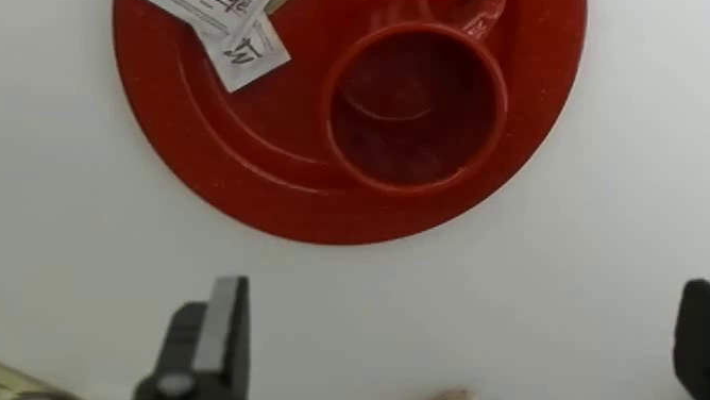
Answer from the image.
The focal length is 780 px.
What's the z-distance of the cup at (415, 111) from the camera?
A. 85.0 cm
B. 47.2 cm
B

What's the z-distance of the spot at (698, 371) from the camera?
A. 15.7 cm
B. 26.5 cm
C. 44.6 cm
A

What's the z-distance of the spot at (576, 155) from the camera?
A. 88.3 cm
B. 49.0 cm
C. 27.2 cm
B

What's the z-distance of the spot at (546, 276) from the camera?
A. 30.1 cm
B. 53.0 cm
B

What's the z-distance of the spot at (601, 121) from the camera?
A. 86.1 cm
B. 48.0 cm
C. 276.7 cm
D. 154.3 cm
B

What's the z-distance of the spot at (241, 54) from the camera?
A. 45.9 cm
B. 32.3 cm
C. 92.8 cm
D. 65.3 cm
A

